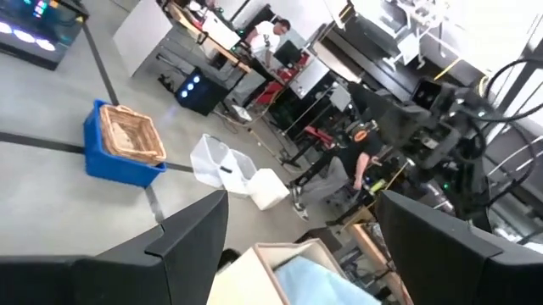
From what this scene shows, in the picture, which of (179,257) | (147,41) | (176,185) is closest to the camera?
(179,257)

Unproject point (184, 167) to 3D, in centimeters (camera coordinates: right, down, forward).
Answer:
(-82.0, 10.9, 251.7)

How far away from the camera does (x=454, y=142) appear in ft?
1.10

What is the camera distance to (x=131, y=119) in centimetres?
210.0

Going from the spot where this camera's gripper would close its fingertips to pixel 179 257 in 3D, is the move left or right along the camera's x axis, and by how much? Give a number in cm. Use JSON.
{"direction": "left", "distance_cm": 3.3}

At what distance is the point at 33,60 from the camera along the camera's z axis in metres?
1.98

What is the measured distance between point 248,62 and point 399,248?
3.83 meters

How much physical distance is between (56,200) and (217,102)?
2.41 m

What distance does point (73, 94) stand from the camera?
2118 millimetres

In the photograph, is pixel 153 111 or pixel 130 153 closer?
pixel 130 153

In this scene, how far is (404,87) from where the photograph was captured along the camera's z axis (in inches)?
179.53

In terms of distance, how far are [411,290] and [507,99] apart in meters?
3.09

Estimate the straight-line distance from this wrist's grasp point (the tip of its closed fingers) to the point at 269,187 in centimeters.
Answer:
291.7

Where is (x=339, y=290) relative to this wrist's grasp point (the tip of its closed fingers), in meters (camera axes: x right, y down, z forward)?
(0.122, 0.254, 0.443)

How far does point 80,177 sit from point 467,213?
1.90 meters

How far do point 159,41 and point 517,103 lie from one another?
3.43m

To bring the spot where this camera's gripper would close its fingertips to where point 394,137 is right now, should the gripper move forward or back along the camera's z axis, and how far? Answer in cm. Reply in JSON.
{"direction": "forward", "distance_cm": 24.8}

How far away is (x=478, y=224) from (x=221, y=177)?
236.8 cm

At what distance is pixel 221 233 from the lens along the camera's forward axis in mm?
98

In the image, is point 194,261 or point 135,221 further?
point 135,221

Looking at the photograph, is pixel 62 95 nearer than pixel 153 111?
Yes

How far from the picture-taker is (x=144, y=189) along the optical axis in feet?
6.42

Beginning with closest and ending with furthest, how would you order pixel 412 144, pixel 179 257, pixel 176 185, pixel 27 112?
pixel 179 257, pixel 412 144, pixel 27 112, pixel 176 185

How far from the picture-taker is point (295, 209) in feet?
12.34

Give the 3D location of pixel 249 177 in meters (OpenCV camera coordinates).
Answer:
(-0.279, 0.245, 3.063)

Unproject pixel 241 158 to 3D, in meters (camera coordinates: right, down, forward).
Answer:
(-0.366, 0.038, 3.083)

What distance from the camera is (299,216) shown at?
3.73 meters
